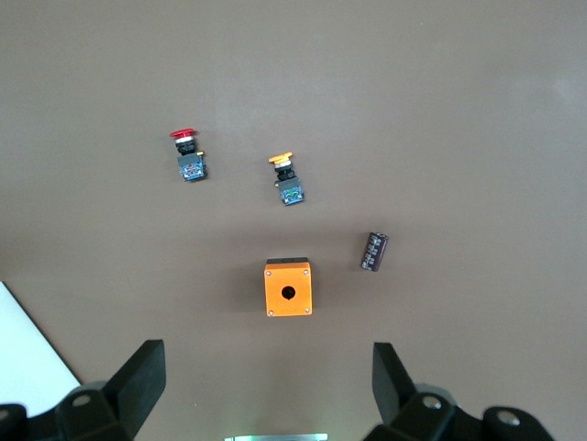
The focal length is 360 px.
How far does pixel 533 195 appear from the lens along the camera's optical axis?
60.1 centimetres

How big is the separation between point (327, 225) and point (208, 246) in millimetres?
206

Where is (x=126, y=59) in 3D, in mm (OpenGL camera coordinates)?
(-264, 253, -548)

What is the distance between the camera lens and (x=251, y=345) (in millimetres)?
642

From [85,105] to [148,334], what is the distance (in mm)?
401

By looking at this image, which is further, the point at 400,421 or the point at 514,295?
the point at 514,295

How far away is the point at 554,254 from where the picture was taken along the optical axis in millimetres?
622

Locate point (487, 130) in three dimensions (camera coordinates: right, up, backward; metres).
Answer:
(0.315, 0.150, -0.580)

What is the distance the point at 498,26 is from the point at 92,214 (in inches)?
28.44

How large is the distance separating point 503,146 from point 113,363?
2.564 ft

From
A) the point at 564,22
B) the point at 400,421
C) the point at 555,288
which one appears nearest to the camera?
the point at 400,421

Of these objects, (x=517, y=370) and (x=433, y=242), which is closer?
(x=433, y=242)

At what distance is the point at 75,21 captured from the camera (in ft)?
1.760

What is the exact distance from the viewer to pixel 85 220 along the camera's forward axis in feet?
1.946

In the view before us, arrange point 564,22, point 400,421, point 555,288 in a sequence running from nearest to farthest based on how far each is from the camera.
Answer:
point 400,421
point 564,22
point 555,288

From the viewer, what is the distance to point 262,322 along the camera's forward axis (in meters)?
0.634

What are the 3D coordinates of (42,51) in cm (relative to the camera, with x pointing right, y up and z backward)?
(-39.1, 26.2, -54.4)

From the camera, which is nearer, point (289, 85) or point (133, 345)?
point (289, 85)

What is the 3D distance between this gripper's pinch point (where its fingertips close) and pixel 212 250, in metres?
0.463

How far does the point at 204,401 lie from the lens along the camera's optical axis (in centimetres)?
66.1

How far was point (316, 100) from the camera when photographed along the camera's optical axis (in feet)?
1.855

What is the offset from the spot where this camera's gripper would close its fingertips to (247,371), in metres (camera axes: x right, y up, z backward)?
(-0.079, -0.215, -0.487)

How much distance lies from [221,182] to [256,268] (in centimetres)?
15.8

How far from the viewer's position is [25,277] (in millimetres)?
608

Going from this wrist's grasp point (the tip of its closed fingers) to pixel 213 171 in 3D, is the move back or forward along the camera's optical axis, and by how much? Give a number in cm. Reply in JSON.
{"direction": "forward", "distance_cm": 41.9}

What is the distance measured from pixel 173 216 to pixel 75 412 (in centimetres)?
51.0

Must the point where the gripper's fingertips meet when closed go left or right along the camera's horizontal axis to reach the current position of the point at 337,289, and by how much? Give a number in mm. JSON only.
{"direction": "right", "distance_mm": 85}
